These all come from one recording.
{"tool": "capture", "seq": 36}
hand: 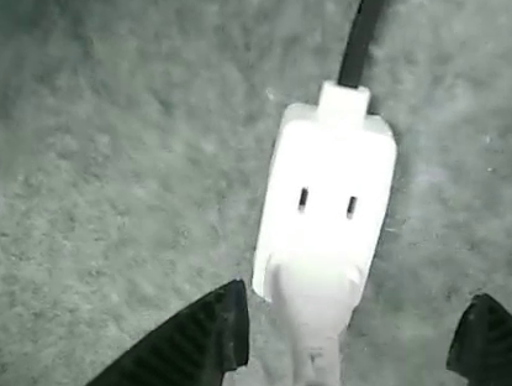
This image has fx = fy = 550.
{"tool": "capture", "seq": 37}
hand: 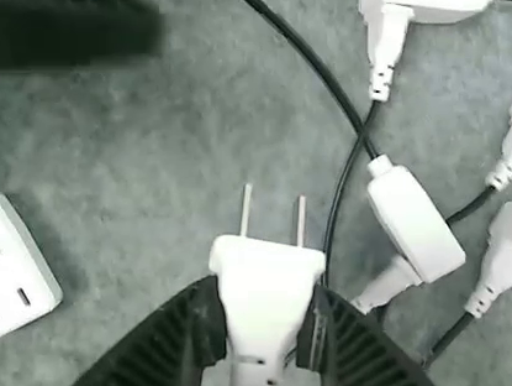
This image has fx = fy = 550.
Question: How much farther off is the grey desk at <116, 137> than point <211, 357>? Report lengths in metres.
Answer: About 0.113 m.

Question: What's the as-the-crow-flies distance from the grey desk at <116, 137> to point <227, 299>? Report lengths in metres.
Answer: About 0.128 m.

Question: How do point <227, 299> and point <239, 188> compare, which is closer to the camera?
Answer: Point <227, 299>.

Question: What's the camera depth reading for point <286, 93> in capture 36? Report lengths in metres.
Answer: About 0.144 m.

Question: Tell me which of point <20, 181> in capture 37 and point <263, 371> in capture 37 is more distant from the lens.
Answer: Point <20, 181> in capture 37.

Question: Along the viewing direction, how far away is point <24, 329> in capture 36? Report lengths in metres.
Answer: About 0.188 m.

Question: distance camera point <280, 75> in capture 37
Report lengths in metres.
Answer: About 0.244 m.

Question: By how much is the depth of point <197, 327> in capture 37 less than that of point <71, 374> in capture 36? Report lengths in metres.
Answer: 0.077 m.

